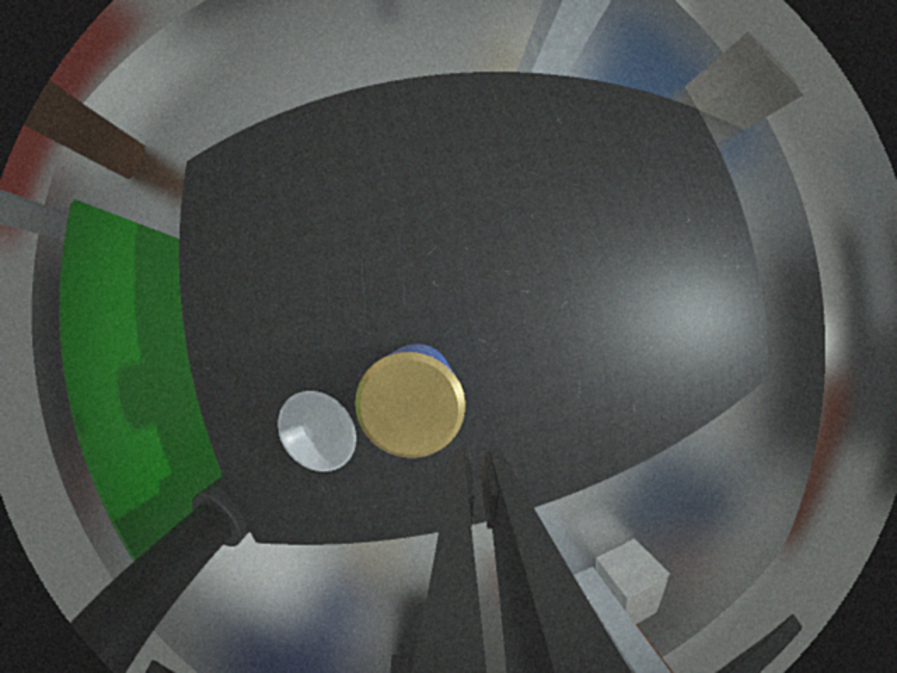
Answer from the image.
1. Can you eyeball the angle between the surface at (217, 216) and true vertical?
90 deg
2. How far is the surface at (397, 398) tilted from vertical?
90 deg
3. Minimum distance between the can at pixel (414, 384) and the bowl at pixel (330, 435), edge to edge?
4.0 cm
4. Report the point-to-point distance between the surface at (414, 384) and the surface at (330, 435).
17.2 cm
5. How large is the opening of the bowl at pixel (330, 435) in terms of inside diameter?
8.0 cm
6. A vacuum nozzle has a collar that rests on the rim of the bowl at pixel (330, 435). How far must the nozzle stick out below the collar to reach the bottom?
2.0 cm
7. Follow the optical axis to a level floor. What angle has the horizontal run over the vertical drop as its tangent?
4 deg
